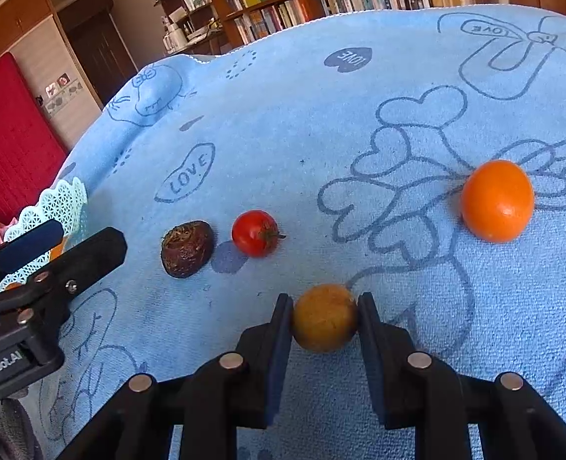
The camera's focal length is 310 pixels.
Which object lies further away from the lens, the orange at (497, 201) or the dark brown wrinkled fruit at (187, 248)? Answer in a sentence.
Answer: I'd go with the dark brown wrinkled fruit.
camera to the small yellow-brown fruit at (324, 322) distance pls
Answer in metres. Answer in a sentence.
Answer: It's about 0.106 m away.
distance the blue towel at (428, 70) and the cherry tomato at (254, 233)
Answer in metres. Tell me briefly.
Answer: roughly 0.229 m
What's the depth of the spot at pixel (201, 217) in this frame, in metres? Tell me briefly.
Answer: About 0.231 m from the camera.
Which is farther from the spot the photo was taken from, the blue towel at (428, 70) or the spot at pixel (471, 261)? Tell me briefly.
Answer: Looks like the blue towel at (428, 70).
